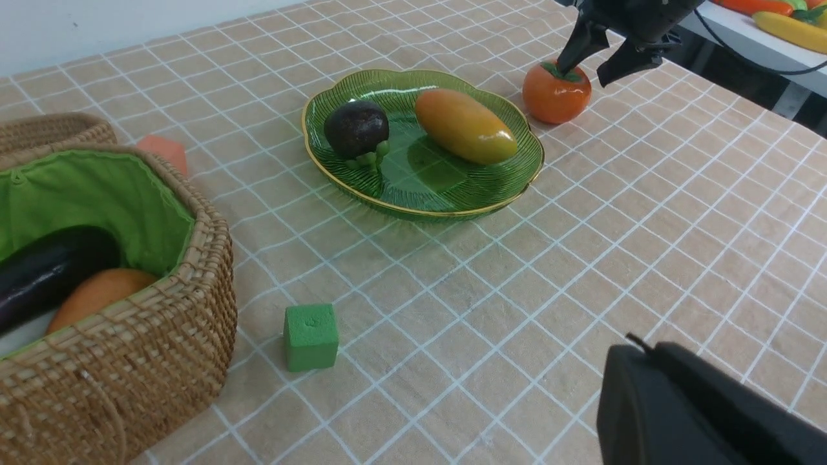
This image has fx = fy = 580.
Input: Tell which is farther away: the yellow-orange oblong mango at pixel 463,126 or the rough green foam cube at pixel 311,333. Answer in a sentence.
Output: Comparing the rough green foam cube at pixel 311,333 and the yellow-orange oblong mango at pixel 463,126, the more distant object is the yellow-orange oblong mango.
